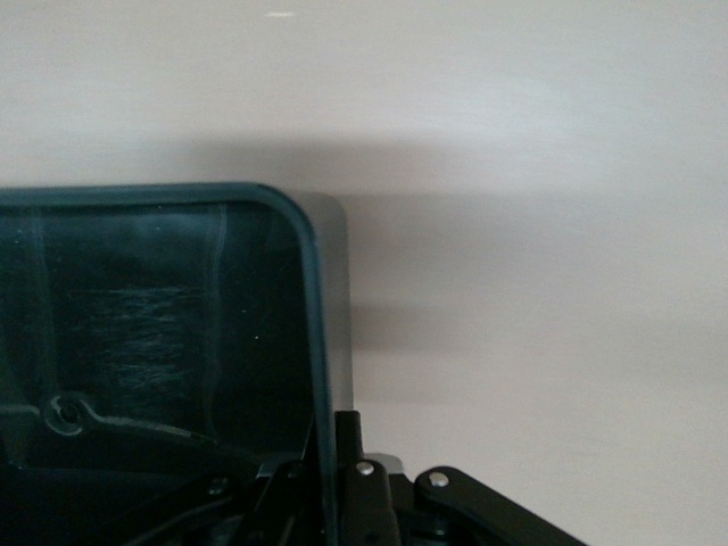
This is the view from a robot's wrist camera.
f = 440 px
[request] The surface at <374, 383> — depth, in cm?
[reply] Approx. 26 cm.
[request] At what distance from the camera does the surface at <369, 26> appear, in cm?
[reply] Approx. 21 cm.
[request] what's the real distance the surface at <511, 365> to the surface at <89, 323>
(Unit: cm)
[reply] Approx. 22 cm.
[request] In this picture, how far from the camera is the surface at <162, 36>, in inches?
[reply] Approx. 9 in.
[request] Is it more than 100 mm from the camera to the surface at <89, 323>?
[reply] Yes.
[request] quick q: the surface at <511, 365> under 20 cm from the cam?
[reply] No.
